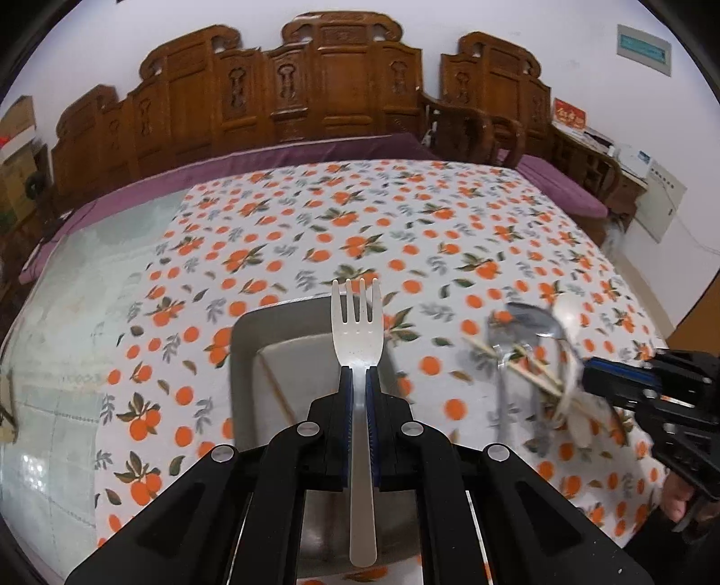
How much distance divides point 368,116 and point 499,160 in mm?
596

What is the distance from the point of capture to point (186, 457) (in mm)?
184

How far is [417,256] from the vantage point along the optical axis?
1.166 feet

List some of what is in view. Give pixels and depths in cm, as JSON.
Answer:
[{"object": "grey tray", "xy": [245, 342], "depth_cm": 22.9}, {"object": "pale fork", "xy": [357, 331], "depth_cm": 14.1}, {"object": "orange-print tablecloth", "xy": [405, 234], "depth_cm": 38.5}]

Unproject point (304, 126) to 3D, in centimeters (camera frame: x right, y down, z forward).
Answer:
(-23.4, -76.7, 98.7)

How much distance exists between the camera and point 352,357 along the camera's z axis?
135mm

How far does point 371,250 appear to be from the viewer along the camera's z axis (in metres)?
0.360

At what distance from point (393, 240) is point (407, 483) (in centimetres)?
34.1

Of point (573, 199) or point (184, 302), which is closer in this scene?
point (184, 302)

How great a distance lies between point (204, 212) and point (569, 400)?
609 mm

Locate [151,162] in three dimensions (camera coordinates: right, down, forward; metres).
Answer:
(-0.985, -0.683, 0.900)

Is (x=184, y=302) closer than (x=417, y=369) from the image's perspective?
No

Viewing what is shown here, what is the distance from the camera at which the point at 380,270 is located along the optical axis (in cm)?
33.6

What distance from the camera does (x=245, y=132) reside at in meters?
0.950

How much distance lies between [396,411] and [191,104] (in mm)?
1399

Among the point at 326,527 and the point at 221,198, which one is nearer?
the point at 326,527

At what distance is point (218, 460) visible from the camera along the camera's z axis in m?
0.062

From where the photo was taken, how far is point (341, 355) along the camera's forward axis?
13.5cm
